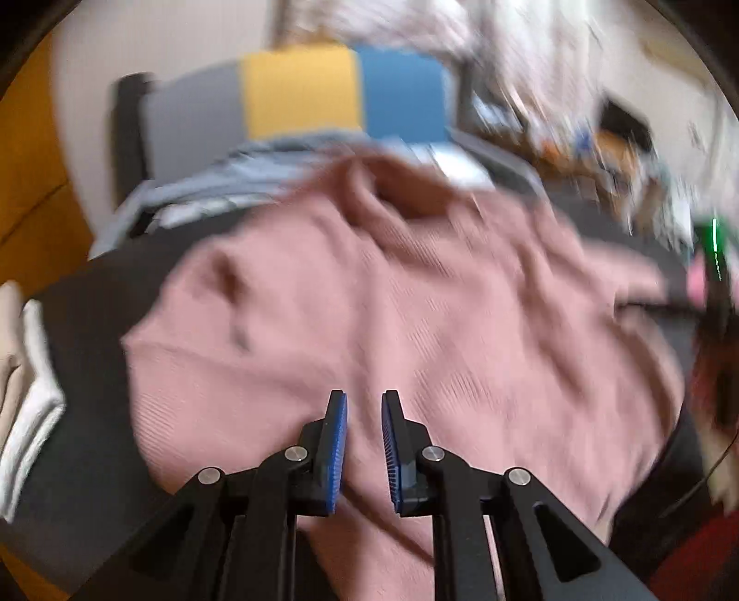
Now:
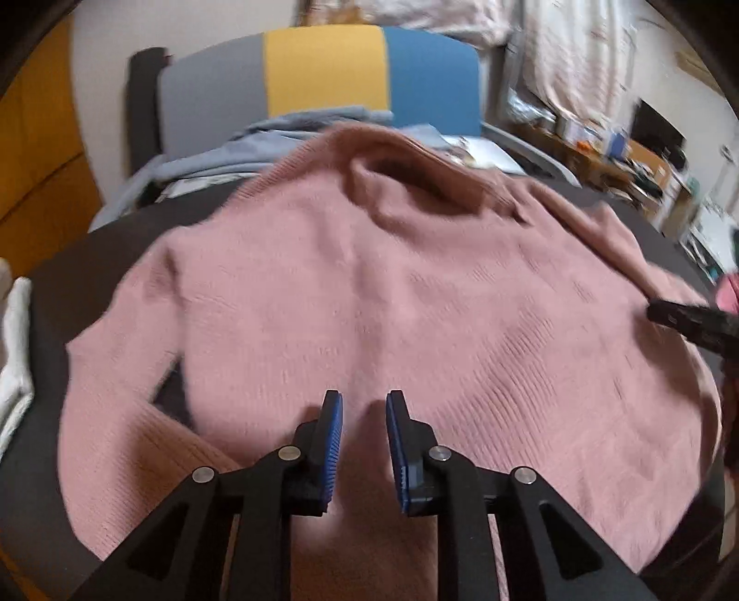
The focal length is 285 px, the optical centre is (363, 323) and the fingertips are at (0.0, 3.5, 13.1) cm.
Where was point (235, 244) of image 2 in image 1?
[246, 264]
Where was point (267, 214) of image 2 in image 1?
[272, 236]
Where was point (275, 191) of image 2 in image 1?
[278, 214]
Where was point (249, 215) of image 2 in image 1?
[257, 237]
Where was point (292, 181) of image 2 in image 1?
[291, 201]
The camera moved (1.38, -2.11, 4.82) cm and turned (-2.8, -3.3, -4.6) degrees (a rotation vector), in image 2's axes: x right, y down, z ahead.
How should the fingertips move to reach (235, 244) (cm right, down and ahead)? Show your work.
Same point in image 1: (246, 264)
Lens distortion: too large to triangulate
Depth by eye ~ 18.8 cm
Right of the camera ~ -9.4 cm
Down from the camera ~ -5.8 cm
Offset = (right, down, depth) - fingertips = (-9.4, -5.8, 18.8) - (0.0, 3.5, 13.1) = (-9.4, -9.3, 5.7) cm
Between the fingers? no
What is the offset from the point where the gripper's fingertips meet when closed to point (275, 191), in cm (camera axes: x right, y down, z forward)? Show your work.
Same point in image 1: (278, 214)
Lens distortion: large, but it has little effect on this depth
Corrected for the turn = (278, 214) rotated by (2.8, 3.3, 4.6) degrees = (304, 194)
Disparity in x = 304 - 275 = 29 px
Pixels from centre = 304 - 363 = -59 px
Depth = (focal length * move right - pixels from centre * move ahead) / disparity = (285 * 1.38 - (-59) * 4.82) / 29 = (393.3 - (-284.38)) / 29 = 677.68 / 29 = 23.4 cm
Right of the camera ~ -8.0 cm
Down from the camera ~ -12.2 cm
Offset = (right, down, depth) - fingertips = (-8.0, -12.2, 23.4) - (0.0, 3.5, 13.1) = (-8.0, -15.7, 10.3) cm
Between the fingers? no
